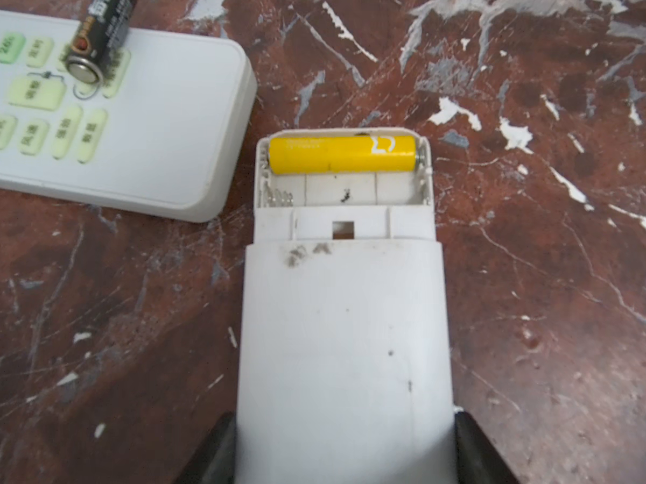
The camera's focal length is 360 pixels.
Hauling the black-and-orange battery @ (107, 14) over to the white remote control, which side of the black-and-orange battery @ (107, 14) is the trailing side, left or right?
left
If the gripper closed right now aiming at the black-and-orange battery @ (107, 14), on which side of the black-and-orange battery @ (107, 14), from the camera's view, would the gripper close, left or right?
right
